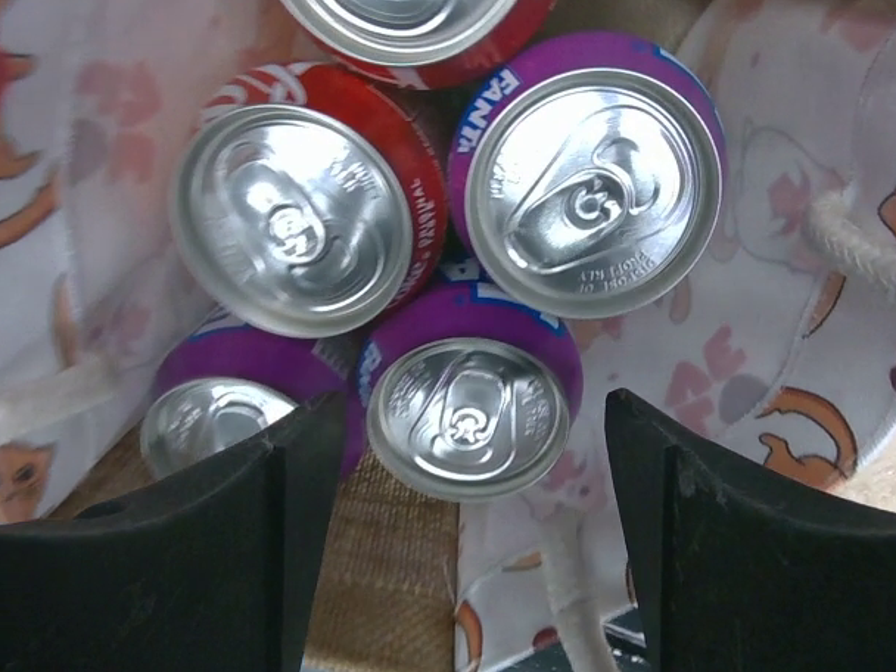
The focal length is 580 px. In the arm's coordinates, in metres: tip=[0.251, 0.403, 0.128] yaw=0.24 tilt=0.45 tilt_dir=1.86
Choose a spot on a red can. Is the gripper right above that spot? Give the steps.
Red can: pixel (429, 34)
Where the gripper would land: (475, 400)
Error right in the picture ≈ -0.008 m
Error up in the picture ≈ 0.084 m
Picture right, in the arm's axes = (cos(yaw), sin(yaw)) = (cos(0.24), sin(0.24)) = (0.971, 0.238)
Picture up, in the arm's axes = (-sin(yaw), cos(yaw)) = (-0.238, 0.971)
Move = error right × picture right + error up × picture up = -0.008 × (0.971, 0.238) + 0.084 × (-0.238, 0.971) = (-0.028, 0.080) m
Target = tip + move = (0.251, 0.403) + (-0.028, 0.080) = (0.223, 0.483) m
Length of the move = √((-0.028)² + 0.080²) = 0.085 m
Lined up (within 0.02 m)? 0.085 ≥ 0.02, so no
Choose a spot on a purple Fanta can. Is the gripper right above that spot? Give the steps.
Purple Fanta can: pixel (590, 149)
Where the gripper would land: (475, 400)
Error right in the picture ≈ 0.024 m
Error up in the picture ≈ 0.063 m
Picture right, in the arm's axes = (cos(yaw), sin(yaw)) = (cos(0.24), sin(0.24)) = (0.971, 0.238)
Picture up, in the arm's axes = (-sin(yaw), cos(yaw)) = (-0.238, 0.971)
Move = error right × picture right + error up × picture up = 0.024 × (0.971, 0.238) + 0.063 × (-0.238, 0.971) = (0.008, 0.067) m
Target = tip + move = (0.251, 0.403) + (0.008, 0.067) = (0.259, 0.470) m
Length of the move = √(0.008² + 0.067²) = 0.067 m
Lined up (within 0.02 m)? 0.067 ≥ 0.02, so no
